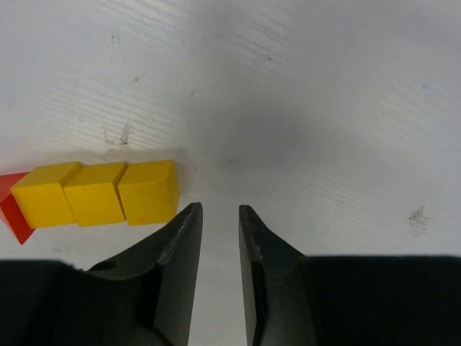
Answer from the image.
Answer left or right: which side of the hand is the red wedge on in the photo?
Answer: Left.
Which way across the photo must the red wedge be dragged so that it reaches the yellow block @ (96, 194)? Answer right or left.
Answer: Right.
